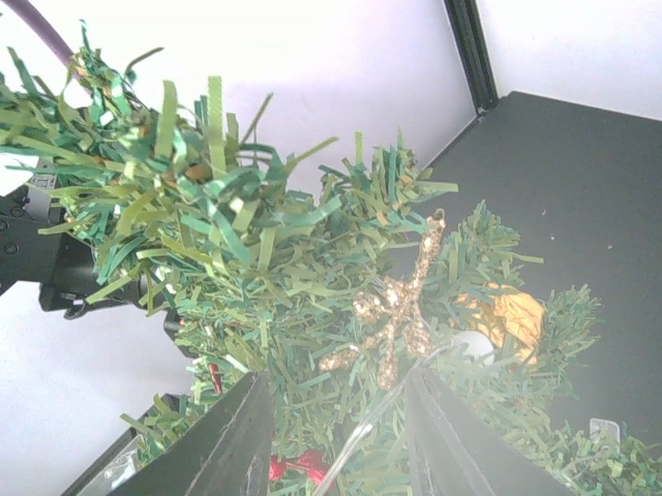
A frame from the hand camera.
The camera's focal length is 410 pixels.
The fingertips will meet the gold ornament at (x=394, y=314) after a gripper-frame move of two centimetres to the right, one centimetre up and two centimetres forward.
